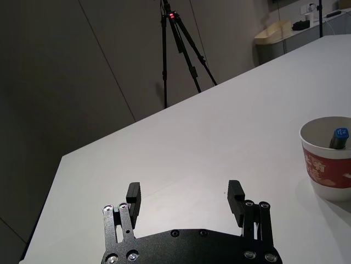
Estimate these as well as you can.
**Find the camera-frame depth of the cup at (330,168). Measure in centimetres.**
31.5

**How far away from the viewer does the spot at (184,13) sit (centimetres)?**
327.4

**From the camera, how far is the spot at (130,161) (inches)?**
28.7

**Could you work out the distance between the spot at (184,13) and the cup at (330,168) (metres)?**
3.512

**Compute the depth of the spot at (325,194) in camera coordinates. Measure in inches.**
13.8

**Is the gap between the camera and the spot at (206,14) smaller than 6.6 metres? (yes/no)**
Yes.

